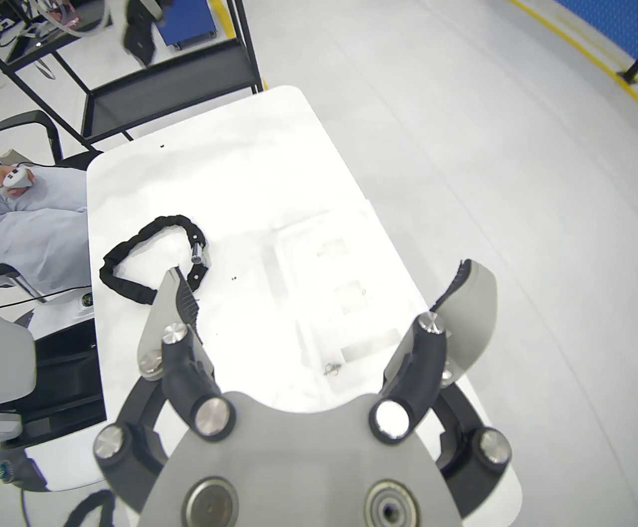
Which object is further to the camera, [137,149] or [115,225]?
[137,149]

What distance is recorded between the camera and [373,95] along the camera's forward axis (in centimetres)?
143.9

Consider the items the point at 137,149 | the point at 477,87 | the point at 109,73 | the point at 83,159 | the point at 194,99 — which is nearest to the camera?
the point at 137,149

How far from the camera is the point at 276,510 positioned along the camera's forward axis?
45 millimetres

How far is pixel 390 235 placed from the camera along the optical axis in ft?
3.67

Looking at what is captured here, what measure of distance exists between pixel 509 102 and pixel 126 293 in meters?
2.08

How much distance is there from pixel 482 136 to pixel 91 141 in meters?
1.90

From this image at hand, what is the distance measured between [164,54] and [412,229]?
2.22m

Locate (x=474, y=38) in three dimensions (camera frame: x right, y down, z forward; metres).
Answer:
(1.212, -1.594, 1.592)

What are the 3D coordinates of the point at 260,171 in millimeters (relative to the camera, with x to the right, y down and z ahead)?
(-117, -188, 542)

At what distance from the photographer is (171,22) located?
152.1cm

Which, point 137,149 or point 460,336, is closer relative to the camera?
point 460,336

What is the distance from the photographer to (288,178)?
1.739ft

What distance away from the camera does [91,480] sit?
1.943 ft

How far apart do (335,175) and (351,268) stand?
223 millimetres

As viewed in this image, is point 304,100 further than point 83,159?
No

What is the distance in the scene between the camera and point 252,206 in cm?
51.3

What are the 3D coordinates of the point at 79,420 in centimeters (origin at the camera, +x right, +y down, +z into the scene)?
(-69.6, 50.0, 64.9)

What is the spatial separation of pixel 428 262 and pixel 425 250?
0.183 ft

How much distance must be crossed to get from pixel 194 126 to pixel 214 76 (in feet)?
1.92

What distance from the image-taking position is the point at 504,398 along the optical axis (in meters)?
0.85

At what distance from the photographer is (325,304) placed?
1.328 feet

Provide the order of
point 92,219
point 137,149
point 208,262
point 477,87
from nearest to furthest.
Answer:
1. point 208,262
2. point 92,219
3. point 137,149
4. point 477,87
